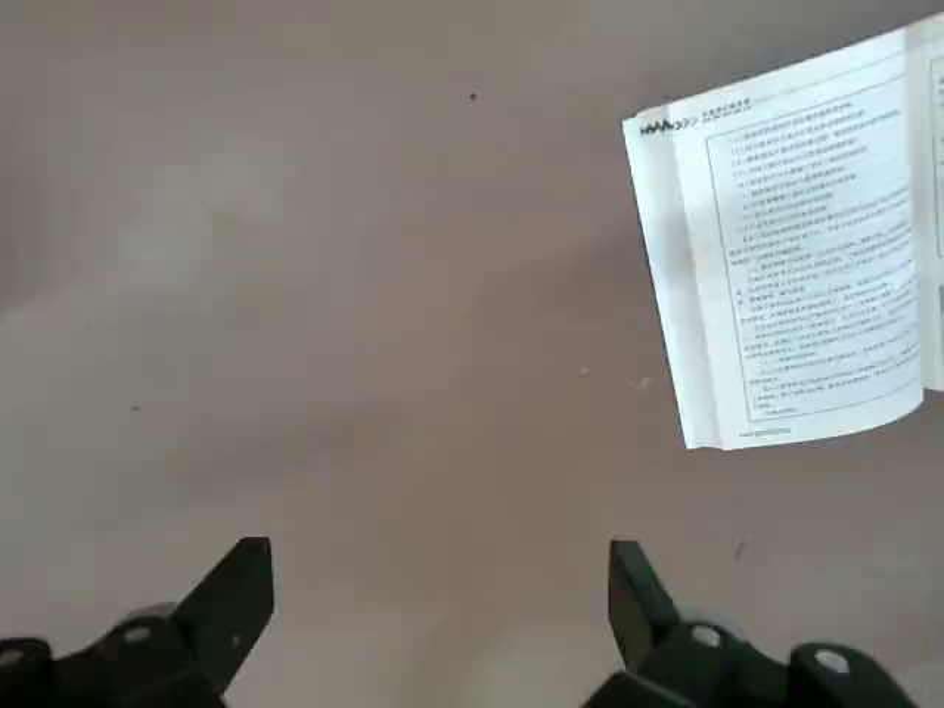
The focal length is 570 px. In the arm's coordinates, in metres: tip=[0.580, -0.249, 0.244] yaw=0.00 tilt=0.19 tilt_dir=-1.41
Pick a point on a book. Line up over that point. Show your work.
Book: at (788, 185)
Going straight down, the gripper lands at: (457, 321)
Error right in the image ~ 0.196 m
Error up in the image ~ 0.090 m
Image right, in the arm's axes = (cos(yaw), sin(yaw)) = (cos(0.00), sin(0.00)) = (1.000, 0.000)
Image up, in the arm's axes = (-sin(yaw), cos(yaw)) = (0.000, 1.000)
Move = error right * image right + error up * image up = 0.196 * (1.000, 0.000) + 0.090 * (0.000, 1.000) = (0.196, 0.090) m
Target = tip + move = (0.580, -0.249) + (0.196, 0.090) = (0.776, -0.159) m
Distance to move = sqrt(0.196**2 + 0.090**2) = 0.216 m
Already lined up (within 0.02 m)? 0.216 >= 0.02, so no
